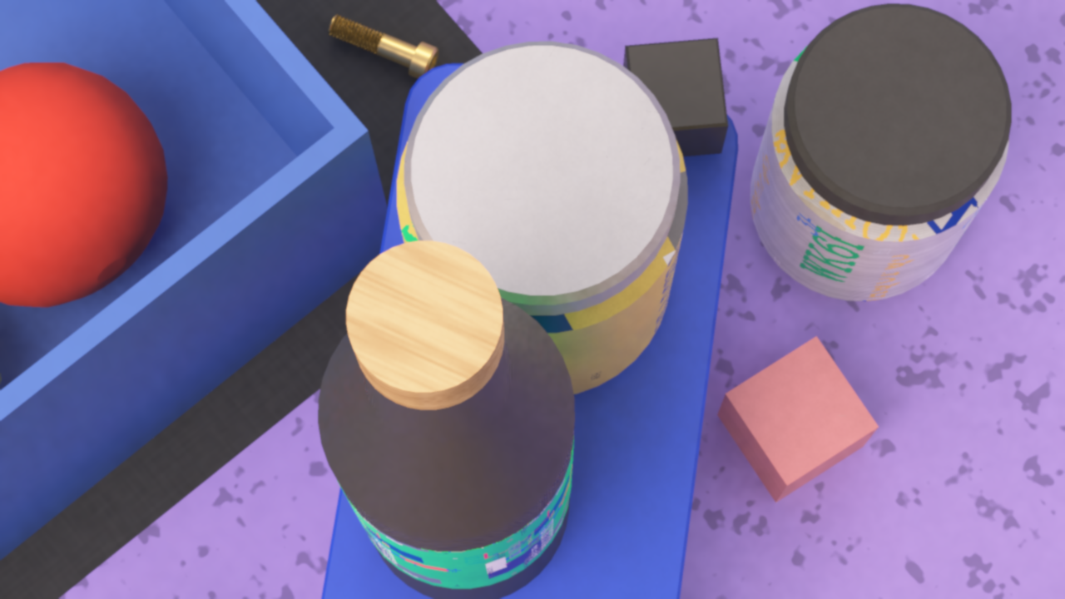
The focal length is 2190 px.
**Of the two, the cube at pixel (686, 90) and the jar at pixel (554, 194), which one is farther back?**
cube

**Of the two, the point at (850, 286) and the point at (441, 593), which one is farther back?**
point at (850, 286)

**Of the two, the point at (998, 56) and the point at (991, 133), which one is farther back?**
point at (998, 56)

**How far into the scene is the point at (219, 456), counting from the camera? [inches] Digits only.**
28.6

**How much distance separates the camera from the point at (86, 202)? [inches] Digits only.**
26.5

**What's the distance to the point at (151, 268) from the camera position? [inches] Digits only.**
29.1

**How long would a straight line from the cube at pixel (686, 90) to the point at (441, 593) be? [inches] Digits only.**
6.4

